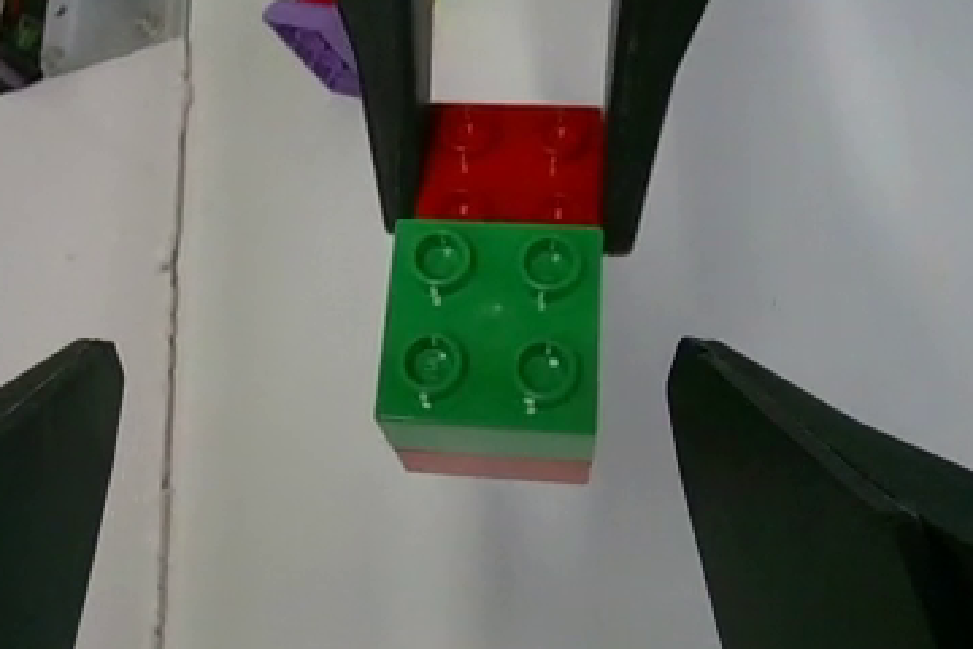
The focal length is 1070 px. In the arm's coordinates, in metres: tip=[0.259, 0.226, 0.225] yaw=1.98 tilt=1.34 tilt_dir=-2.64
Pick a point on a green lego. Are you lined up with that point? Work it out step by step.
Green lego: pixel (490, 304)
Where the gripper would land if lowered straight down: (405, 386)
Offset right in the image ≈ 0.012 m
Offset up in the image ≈ 0.012 m
Image right, in the arm's axes = (cos(yaw), sin(yaw)) = (cos(1.98), sin(1.98)) = (-0.398, 0.917)
Image up, in the arm's axes = (-sin(yaw), cos(yaw)) = (-0.917, -0.398)
Move = offset right × image right + offset up × image up = 0.012 × (-0.398, 0.917) + 0.012 × (-0.917, -0.398) = (-0.016, 0.006) m
Target = tip + move = (0.259, 0.226) + (-0.016, 0.006) = (0.243, 0.232) m
Length of the move = √((-0.016)² + 0.006²) = 0.017 m
Lined up (within 0.02 m)? 0.017 < 0.02, so yes
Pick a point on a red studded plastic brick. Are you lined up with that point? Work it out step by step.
Red studded plastic brick: pixel (504, 160)
Where the gripper would land if lowered straight down: (405, 386)
Offset right in the image ≈ 0.011 m
Offset up in the image ≈ 0.045 m
Image right, in the arm's axes = (cos(yaw), sin(yaw)) = (cos(1.98), sin(1.98)) = (-0.398, 0.917)
Image up, in the arm's axes = (-sin(yaw), cos(yaw)) = (-0.917, -0.398)
Move = offset right × image right + offset up × image up = 0.011 × (-0.398, 0.917) + 0.045 × (-0.917, -0.398) = (-0.046, -0.008) m
Target = tip + move = (0.259, 0.226) + (-0.046, -0.008) = (0.213, 0.218) m
Length of the move = √((-0.046)² + (-0.008)²) = 0.047 m
Lined up (within 0.02 m)? 0.047 ≥ 0.02, so no
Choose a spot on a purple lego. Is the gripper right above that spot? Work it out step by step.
Purple lego: pixel (312, 31)
Where the gripper would land if lowered straight down: (405, 386)
Offset right in the image ≈ -0.111 m
Offset up in the image ≈ 0.218 m
Image right, in the arm's axes = (cos(yaw), sin(yaw)) = (cos(1.98), sin(1.98)) = (-0.398, 0.917)
Image up, in the arm's axes = (-sin(yaw), cos(yaw)) = (-0.917, -0.398)
Move = offset right × image right + offset up × image up = -0.111 × (-0.398, 0.917) + 0.218 × (-0.917, -0.398) = (-0.156, -0.189) m
Target = tip + move = (0.259, 0.226) + (-0.156, -0.189) = (0.103, 0.037) m
Length of the move = √((-0.156)² + (-0.189)²) = 0.245 m
Lined up (within 0.02 m)? 0.245 ≥ 0.02, so no
